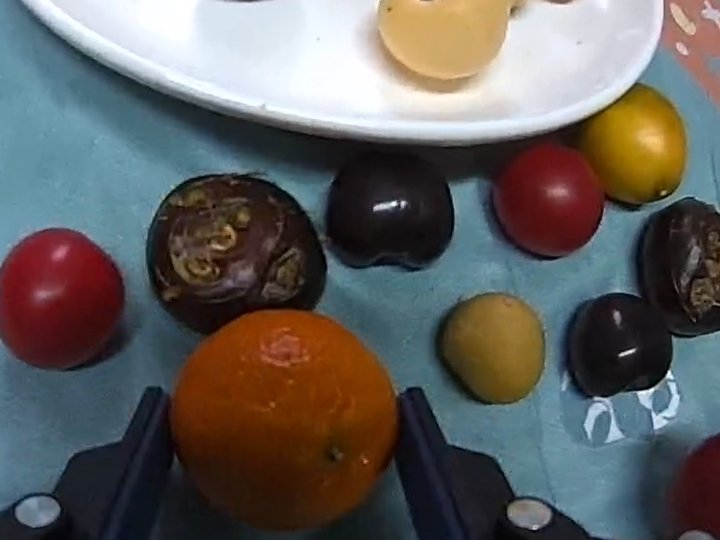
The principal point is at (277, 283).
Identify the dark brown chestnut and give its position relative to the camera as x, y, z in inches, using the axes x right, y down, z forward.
(-0.4, 0.1, 5.1)

